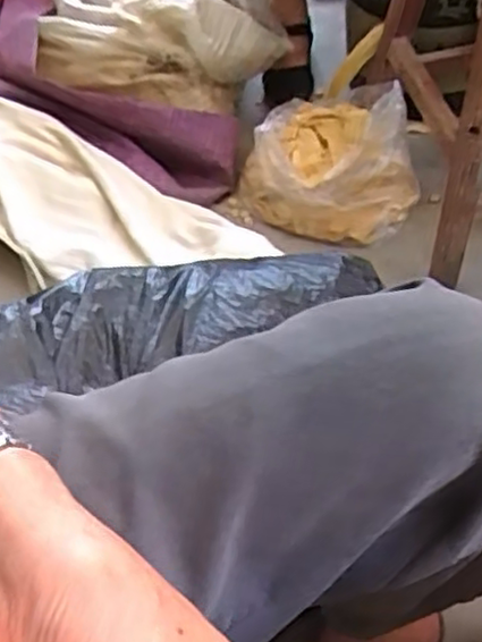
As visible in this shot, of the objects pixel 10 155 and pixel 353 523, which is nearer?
pixel 353 523

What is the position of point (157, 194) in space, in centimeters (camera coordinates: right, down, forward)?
(-12.0, -17.8, 111.2)

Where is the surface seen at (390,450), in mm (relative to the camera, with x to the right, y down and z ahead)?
(68, 59, 329)

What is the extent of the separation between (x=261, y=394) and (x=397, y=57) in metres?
0.85

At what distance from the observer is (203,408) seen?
34.8 centimetres

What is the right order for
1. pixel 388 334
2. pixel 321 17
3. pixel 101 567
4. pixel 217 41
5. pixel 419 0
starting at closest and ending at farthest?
pixel 101 567, pixel 388 334, pixel 419 0, pixel 217 41, pixel 321 17

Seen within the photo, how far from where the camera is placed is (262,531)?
1.143ft

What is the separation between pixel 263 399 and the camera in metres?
0.34

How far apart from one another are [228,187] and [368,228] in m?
0.23

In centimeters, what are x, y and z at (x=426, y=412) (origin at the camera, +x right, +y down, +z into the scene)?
(8.3, 4.1, 32.6)

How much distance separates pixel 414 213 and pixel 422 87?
0.19 metres

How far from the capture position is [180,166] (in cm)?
118.4

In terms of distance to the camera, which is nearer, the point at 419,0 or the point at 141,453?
the point at 141,453

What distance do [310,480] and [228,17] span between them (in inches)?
39.59

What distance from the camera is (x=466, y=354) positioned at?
333 millimetres

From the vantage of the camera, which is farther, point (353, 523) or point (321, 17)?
point (321, 17)

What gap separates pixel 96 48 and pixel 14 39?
0.17m

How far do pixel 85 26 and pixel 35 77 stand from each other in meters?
0.11

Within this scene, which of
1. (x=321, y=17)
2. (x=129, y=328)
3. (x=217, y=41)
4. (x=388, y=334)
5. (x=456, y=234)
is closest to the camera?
(x=388, y=334)

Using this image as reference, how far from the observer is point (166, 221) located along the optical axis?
3.527 ft

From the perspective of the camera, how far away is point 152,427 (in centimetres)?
35.1

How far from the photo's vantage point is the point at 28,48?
1.26 meters

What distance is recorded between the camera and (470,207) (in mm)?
945
